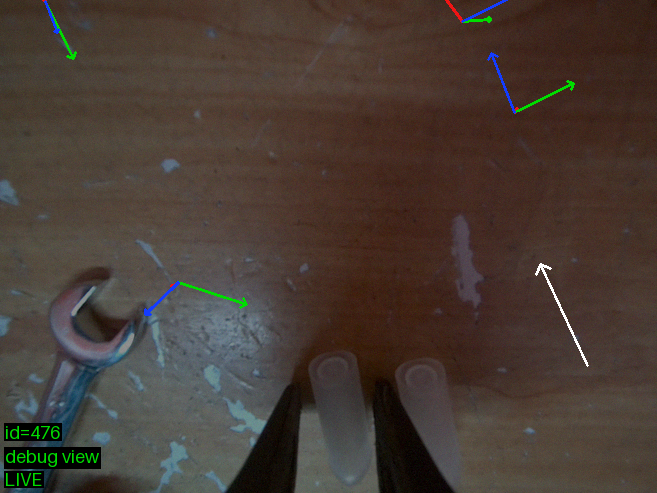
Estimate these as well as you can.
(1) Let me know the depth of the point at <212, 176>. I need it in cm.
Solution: 8.0cm.
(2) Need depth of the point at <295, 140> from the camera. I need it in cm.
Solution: 7.6cm.
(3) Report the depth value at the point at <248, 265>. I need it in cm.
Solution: 8.7cm.
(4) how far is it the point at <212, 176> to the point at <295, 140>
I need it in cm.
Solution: 2.6cm.
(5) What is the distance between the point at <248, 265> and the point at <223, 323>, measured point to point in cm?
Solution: 2.1cm.
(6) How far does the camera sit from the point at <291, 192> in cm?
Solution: 8.0cm.
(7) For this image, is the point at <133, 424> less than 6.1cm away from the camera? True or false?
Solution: False.
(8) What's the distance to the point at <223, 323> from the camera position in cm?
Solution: 9.3cm.
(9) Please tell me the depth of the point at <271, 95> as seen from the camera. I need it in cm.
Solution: 7.4cm.
